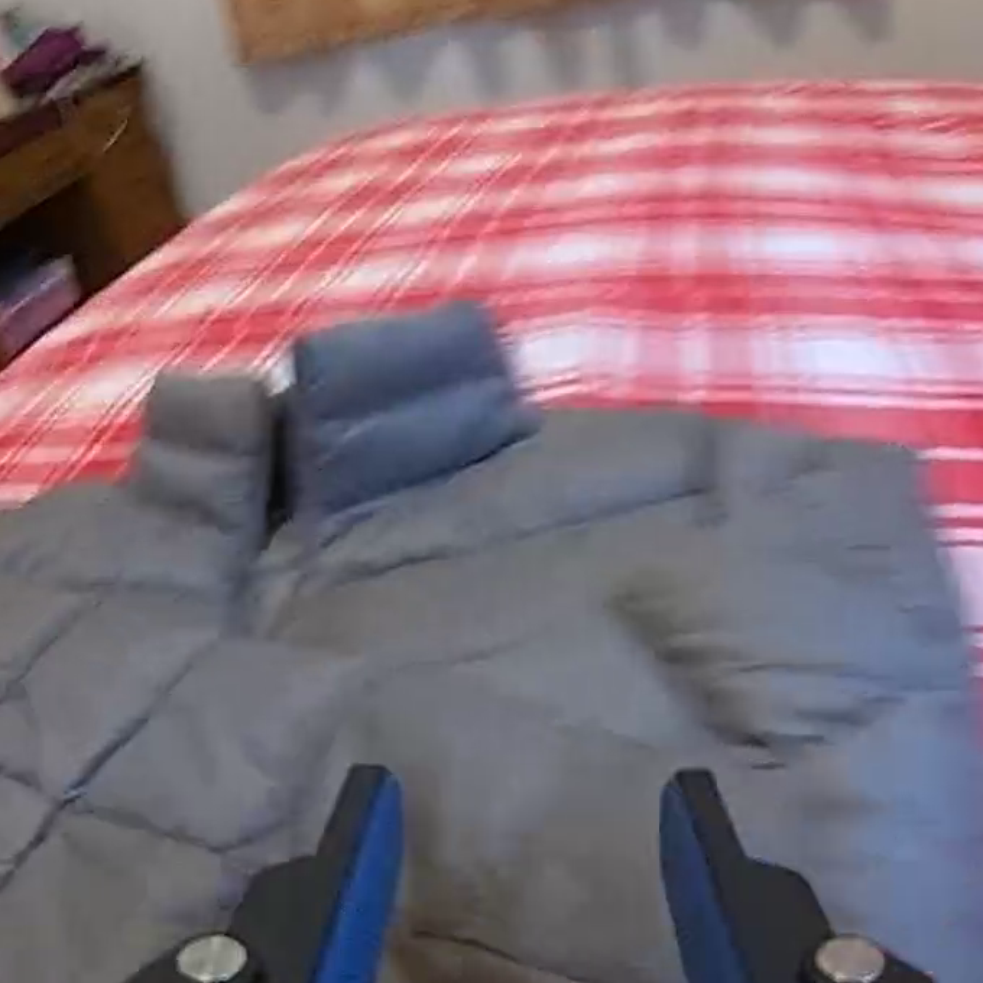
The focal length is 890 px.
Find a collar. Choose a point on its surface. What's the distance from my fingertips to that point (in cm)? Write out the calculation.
Where the fingertips would meet: pixel (523, 814), depth: about 12.9 cm
Collar: pixel (343, 424), depth: about 37.0 cm
Forward = object depth - fingertip depth = 37.0 - 12.9 = 24.1 cm
Right of the fingertips: about -7.5 cm
Down from the fingertips: about -9.8 cm
Distance = sqrt(forward^2 + right^2 + down^2) = sqrt(24.1^2 + (-7.5)^2 + (-9.8)^2) = 27.1 cm
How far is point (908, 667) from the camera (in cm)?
22.5
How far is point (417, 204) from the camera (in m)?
0.834
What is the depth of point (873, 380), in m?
0.421
